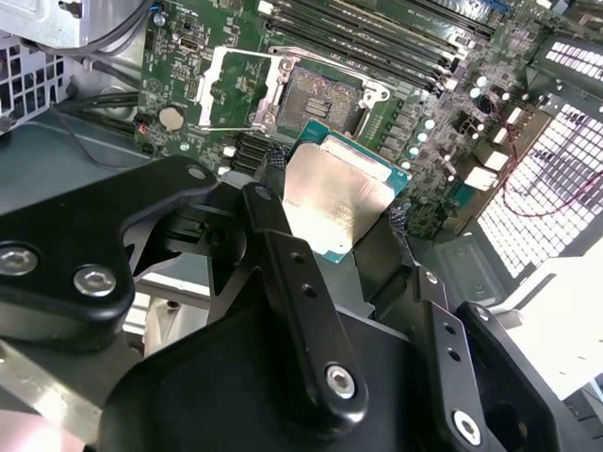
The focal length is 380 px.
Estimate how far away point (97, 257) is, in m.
0.07
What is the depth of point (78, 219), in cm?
7.3
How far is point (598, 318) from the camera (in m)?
0.44
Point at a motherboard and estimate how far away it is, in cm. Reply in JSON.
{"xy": [413, 79], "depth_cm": 29.5}
